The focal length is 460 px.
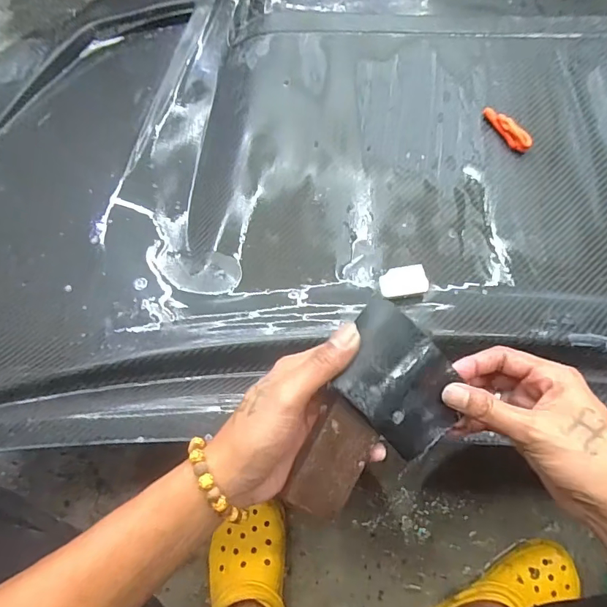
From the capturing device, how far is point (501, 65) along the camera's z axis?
0.543 metres

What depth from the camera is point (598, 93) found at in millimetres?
534

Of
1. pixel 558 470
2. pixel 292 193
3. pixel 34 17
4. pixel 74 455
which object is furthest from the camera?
pixel 34 17

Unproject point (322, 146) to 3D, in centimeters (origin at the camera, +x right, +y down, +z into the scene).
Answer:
(2.2, -18.2, 52.7)

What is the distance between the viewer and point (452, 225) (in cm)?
49.7

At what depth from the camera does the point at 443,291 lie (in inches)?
18.85

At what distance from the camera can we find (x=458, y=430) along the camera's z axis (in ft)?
1.116

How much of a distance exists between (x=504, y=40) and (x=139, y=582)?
2.162ft

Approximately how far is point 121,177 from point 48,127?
154mm

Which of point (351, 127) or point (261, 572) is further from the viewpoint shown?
point (261, 572)

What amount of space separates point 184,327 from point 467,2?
0.661 m

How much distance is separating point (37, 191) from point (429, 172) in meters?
0.472

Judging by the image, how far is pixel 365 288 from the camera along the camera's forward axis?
48.2 centimetres

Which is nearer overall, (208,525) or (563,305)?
(208,525)

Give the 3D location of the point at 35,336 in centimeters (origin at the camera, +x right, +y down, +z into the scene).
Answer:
(-27.6, 3.4, 46.8)

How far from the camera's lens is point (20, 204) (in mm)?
549

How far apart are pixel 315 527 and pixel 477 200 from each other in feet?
1.656

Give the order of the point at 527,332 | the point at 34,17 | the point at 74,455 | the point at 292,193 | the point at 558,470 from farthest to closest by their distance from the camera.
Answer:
the point at 34,17
the point at 74,455
the point at 292,193
the point at 527,332
the point at 558,470

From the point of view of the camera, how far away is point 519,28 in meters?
0.561

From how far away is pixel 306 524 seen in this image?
67.5 centimetres

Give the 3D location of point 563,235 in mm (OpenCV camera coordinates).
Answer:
(282, -74, 493)

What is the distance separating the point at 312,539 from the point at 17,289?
1.680ft
